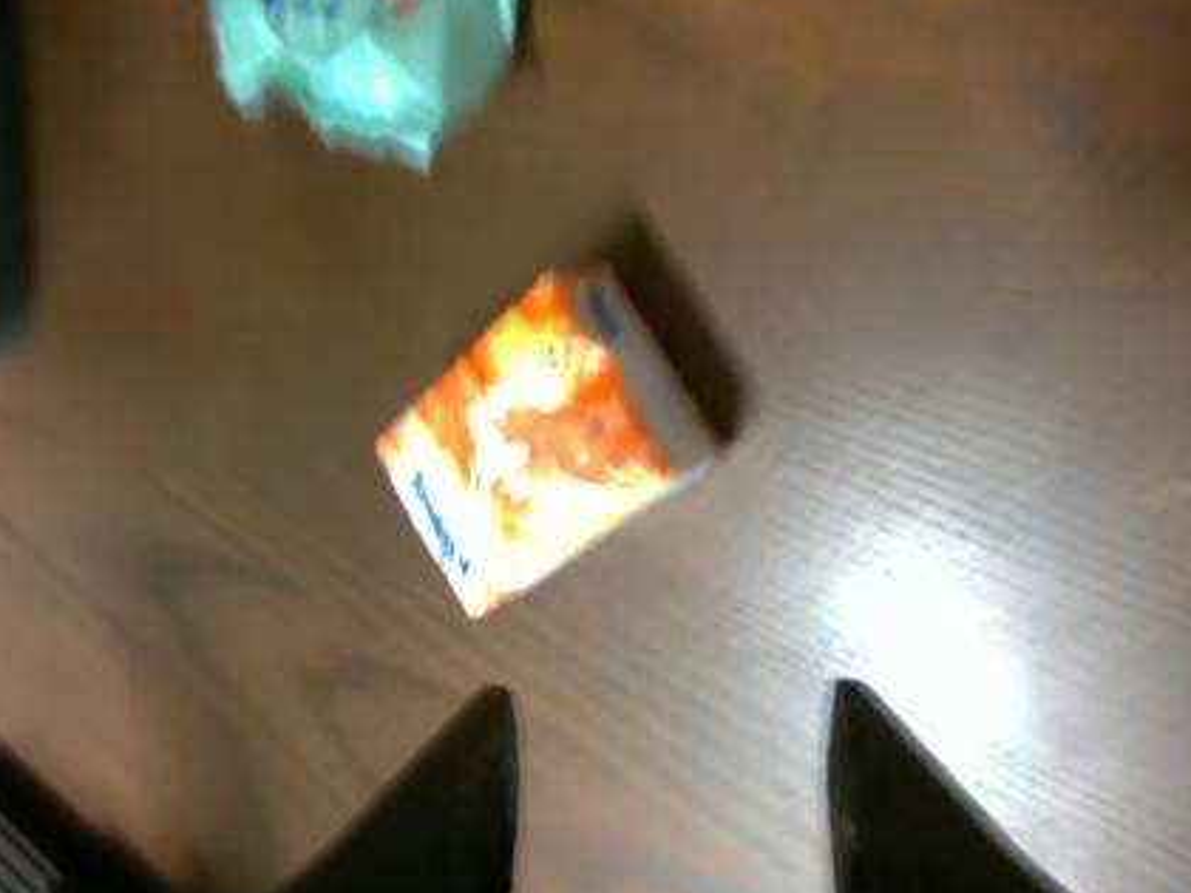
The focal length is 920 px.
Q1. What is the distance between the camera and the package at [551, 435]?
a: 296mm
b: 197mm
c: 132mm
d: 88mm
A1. b

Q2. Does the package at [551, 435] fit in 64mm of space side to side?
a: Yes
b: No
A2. a

